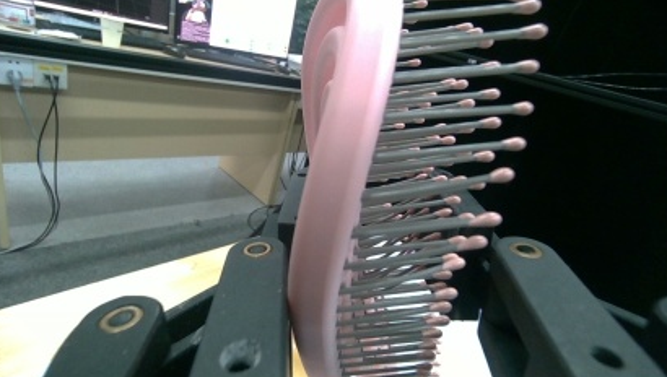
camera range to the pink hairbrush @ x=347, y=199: 0.06 m
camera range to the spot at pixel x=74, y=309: 0.36 m
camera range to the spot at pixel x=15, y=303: 1.09 m
